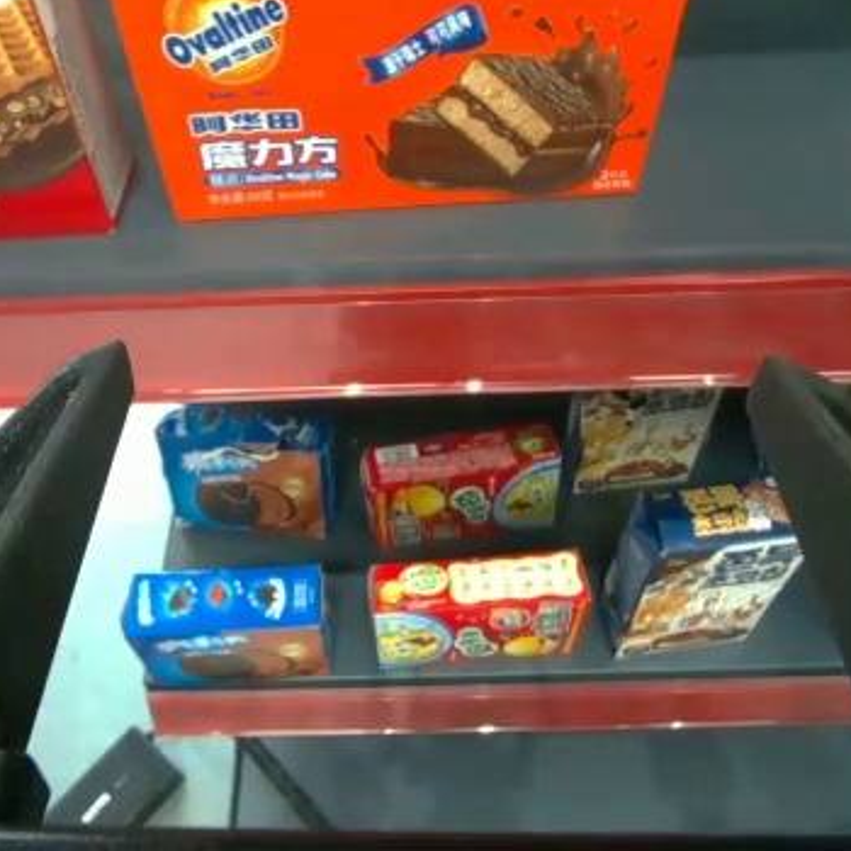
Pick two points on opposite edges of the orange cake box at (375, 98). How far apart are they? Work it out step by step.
Physical size ≈ 15.8 cm
Edge pixels: (142, 98), (662, 98)
Size in the image = 662 − 142 = 520 px
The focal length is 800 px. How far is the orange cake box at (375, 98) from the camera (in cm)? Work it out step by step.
Distance = focal length × physical size ÷ size in the image = 800 × 15.8 ÷ 520 = 24.3 cm
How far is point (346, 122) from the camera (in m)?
0.246
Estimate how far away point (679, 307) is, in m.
0.256
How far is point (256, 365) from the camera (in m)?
0.273
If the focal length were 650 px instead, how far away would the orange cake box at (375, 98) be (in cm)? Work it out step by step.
Distance = focal length × physical size ÷ size in the image = 650 × 15.8 ÷ 520 = 19.8 cm
